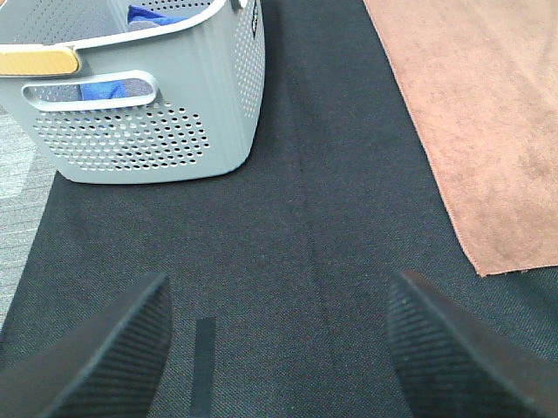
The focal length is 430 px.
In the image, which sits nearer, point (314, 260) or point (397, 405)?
point (397, 405)

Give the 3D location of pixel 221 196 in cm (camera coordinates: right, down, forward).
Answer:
(-6.1, 0.7, 46.1)

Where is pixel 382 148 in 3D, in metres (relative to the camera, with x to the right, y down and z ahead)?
(0.116, -0.046, 0.476)

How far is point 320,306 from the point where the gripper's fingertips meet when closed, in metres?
0.260

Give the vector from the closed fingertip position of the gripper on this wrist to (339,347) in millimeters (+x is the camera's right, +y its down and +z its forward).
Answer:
(50, 95, 225)

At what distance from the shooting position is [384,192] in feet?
1.436

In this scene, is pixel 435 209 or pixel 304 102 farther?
pixel 304 102

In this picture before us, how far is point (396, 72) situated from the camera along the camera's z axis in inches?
21.78

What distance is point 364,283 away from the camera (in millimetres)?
378

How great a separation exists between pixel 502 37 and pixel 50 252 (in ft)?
1.987

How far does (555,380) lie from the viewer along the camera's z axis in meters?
0.070

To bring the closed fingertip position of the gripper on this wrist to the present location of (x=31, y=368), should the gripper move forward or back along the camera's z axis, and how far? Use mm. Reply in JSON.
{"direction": "back", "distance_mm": 48}

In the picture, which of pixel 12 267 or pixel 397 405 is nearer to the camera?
pixel 397 405

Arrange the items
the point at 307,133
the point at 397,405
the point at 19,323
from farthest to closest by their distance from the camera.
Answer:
the point at 307,133 → the point at 19,323 → the point at 397,405

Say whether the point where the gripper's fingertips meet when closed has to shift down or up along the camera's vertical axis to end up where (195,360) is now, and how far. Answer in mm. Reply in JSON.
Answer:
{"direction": "down", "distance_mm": 108}

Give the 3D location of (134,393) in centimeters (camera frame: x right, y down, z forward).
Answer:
(-3.1, 4.4, 9.4)

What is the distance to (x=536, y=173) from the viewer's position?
0.428 meters

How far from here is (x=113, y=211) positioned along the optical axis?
467 mm

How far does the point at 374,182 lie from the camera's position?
447mm

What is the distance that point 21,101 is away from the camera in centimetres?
39.4

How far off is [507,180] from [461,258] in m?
0.105

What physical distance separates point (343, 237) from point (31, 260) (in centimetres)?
31.3

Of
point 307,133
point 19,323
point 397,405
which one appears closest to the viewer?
point 397,405

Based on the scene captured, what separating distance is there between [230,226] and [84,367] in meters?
0.362

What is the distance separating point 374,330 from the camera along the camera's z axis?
0.351 meters

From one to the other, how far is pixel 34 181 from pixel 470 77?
0.537 metres

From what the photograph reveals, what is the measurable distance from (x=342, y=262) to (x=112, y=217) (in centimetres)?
24.7
